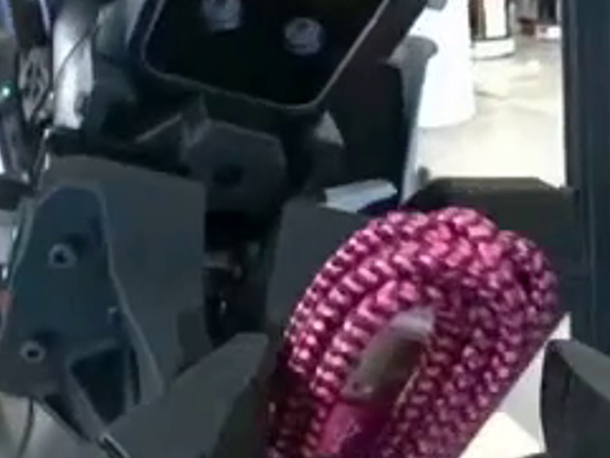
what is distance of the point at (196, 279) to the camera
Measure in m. 0.151 m
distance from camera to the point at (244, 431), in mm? 85 mm
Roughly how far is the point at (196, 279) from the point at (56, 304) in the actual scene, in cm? 2.9 cm
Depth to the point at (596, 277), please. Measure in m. 0.649 m
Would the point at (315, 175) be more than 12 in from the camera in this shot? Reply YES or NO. NO
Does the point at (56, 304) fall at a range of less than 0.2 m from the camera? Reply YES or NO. YES
